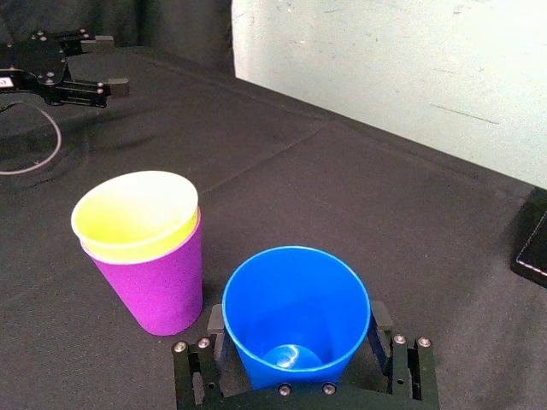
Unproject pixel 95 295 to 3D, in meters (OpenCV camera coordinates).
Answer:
(-0.132, 0.062, 0.244)

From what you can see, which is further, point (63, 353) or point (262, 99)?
point (262, 99)

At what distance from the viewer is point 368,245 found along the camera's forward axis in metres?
0.288

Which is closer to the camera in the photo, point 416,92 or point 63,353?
point 63,353

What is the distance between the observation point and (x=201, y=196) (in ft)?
1.108

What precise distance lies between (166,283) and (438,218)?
0.837 feet

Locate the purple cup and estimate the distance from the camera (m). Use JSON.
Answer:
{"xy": [158, 286], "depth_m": 0.179}

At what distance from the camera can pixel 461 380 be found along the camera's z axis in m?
0.201

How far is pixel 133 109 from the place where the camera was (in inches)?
19.64

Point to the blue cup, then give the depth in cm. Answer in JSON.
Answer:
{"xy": [295, 312], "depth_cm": 19.7}

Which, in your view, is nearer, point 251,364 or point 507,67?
point 251,364

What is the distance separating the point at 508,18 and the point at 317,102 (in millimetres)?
423

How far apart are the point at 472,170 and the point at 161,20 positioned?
0.749 meters

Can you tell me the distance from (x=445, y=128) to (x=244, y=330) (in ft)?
2.054

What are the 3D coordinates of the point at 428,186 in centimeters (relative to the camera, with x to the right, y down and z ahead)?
(16.2, -2.5, 35.7)

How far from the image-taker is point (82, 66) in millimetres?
659

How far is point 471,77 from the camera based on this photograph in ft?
1.898

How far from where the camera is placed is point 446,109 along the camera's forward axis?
0.632m

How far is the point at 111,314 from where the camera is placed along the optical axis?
0.760 ft
